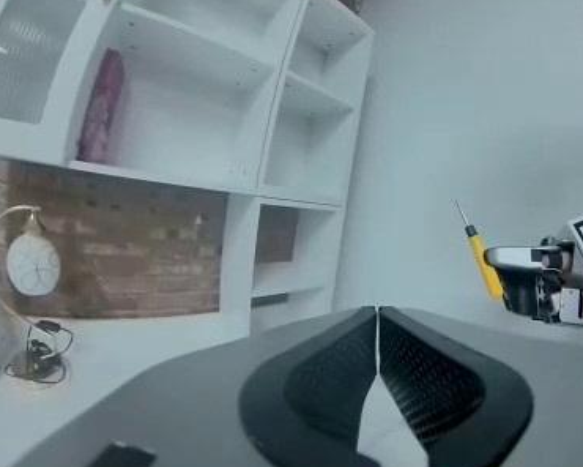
The depth of the surface at (347, 209) exceeds that of the surface at (553, 291) by 0.811 m.
The screwdriver @ (479, 257) is at a depth of 0.269 m.
The distance of the surface at (213, 272) from the screwdriver @ (479, 257) is about 0.877 m.
Along the camera's viewing axis, the surface at (544, 150) is 0.357 m out.
Seen from the camera, the surface at (383, 163) lies at a depth of 0.831 m.
